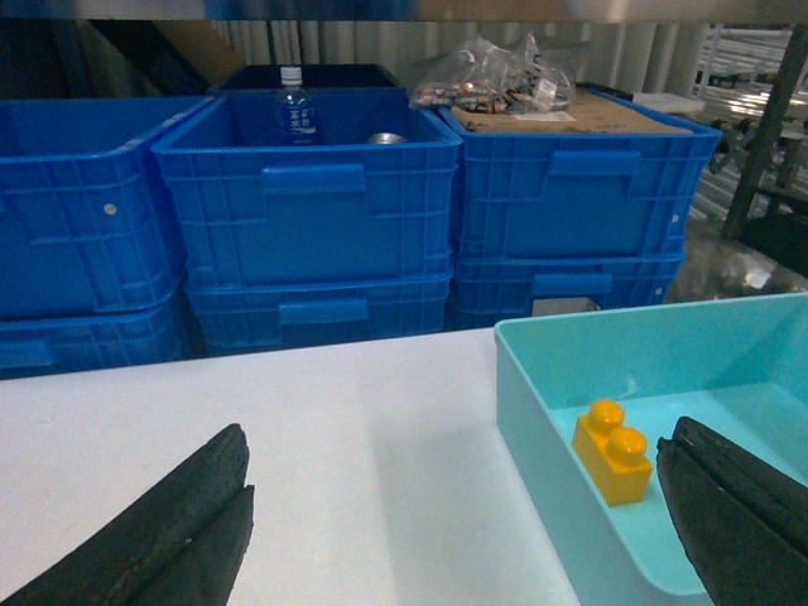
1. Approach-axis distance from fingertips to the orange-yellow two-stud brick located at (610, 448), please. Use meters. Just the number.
0.190
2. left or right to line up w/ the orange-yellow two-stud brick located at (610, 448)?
right
